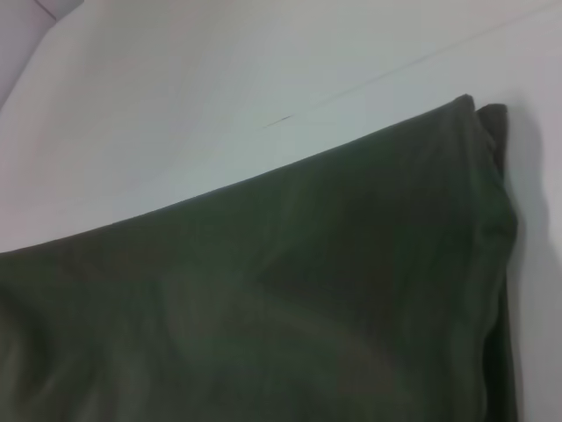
**Question:** Which is nearer to us in this shot, the shirt at column 351, row 265 or point column 68, row 172?
**Answer:** shirt at column 351, row 265

**Question:** What is the Euclidean distance between the shirt at column 351, row 265 and point column 368, row 188? Use centimetres.
**Answer:** 5.2

**Question:** Which one is farther, camera-wise: point column 34, row 360 or point column 291, row 309?
**Answer:** point column 34, row 360

**Question:** How far back from the lens is point column 418, row 371? Use centimetres.
**Answer:** 24.4

**Question:** From where this photo was taken, how far away is point column 140, row 394? Use centimetres.
**Answer:** 34.8

**Question:** How far does point column 418, row 371 sit from point column 34, row 360? Use centimetres.
**Answer:** 34.3

**Question:** Depth reading at point column 368, row 188? Use centimetres.
**Answer:** 32.4

